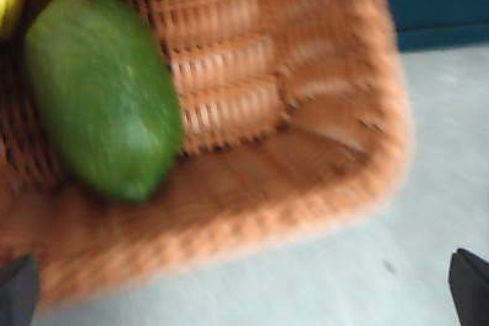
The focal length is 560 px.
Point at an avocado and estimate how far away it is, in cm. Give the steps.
Position in the image: (103, 90)
Edges: (40, 118), (168, 71)
Apparent span = √((168 - 40)² + (118 - 71)²) = 136 px
Real span ≈ 5.0 cm
Depth = focal length × real span / apparent span = 560 × 5.0 / 136 = 20.6 cm
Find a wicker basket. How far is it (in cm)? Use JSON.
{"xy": [269, 16], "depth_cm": 26.4}
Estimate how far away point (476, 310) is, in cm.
10.9
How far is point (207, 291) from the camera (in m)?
0.270
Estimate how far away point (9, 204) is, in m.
0.233
